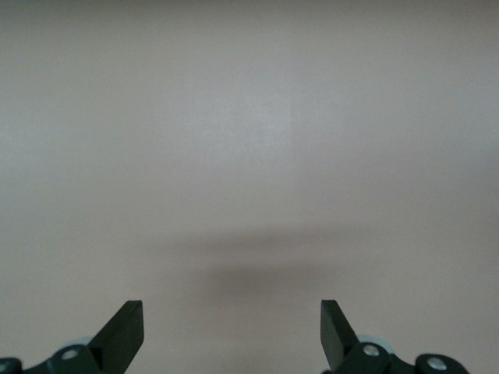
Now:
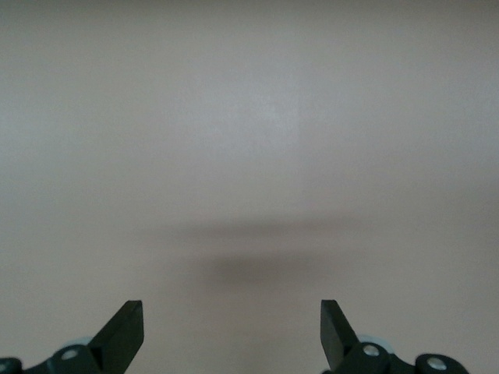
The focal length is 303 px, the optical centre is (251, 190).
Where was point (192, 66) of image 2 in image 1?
[184, 70]
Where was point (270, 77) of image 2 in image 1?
[262, 79]
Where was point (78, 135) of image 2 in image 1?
[72, 140]
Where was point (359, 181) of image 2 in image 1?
[354, 180]
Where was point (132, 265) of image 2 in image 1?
[128, 270]
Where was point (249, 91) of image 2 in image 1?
[242, 93]
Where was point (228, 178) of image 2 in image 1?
[222, 179]
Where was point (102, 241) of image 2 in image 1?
[97, 246]
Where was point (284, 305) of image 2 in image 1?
[282, 307]
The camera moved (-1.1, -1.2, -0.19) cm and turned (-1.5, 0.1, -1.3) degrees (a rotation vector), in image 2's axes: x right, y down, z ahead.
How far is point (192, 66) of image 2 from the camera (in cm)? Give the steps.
In image 1: (184, 70)
Lens distortion: small
Without the rotation = (184, 70) rotated by (1.5, -0.1, 1.3) degrees = (186, 59)
Shift in y = 59 − 66 = -7 px, too small to triangulate
Depth ≈ 54.5 cm
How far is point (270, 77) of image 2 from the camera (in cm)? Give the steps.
In image 1: (262, 79)
Lens distortion: small
Without the rotation = (262, 79) rotated by (1.5, -0.1, 1.3) degrees = (264, 70)
Shift in y = 70 − 77 = -7 px, too small to triangulate
Depth ≈ 54.2 cm
